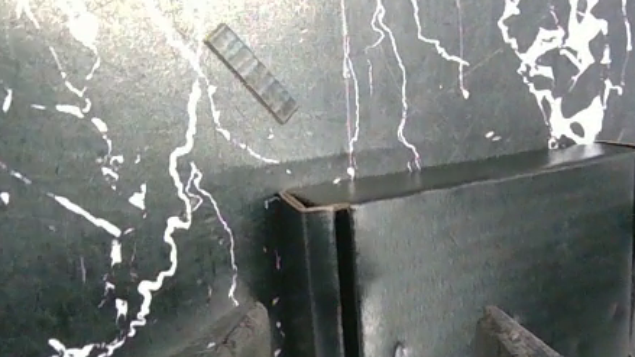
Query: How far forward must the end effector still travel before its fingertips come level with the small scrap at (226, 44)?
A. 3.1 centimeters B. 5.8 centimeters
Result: B
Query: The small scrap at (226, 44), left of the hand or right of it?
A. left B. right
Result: A
